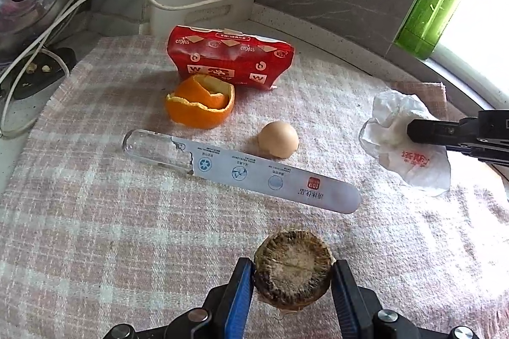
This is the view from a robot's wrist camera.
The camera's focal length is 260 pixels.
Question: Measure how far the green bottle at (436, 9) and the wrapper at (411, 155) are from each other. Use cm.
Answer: 46.1 centimetres

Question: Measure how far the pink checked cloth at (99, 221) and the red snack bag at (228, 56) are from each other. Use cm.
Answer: 19.9 centimetres

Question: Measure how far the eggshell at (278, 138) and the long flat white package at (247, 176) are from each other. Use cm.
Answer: 5.2 centimetres

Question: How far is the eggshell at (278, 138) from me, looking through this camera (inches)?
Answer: 9.6 inches

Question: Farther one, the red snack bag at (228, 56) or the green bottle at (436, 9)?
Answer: the green bottle

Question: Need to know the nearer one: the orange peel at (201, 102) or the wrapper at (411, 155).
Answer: the wrapper

